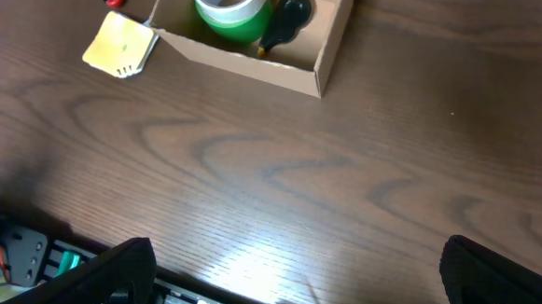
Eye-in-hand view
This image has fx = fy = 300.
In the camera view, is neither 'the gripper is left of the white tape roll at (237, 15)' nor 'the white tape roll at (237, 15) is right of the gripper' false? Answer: no
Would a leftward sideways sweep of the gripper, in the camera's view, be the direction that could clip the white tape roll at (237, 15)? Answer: yes
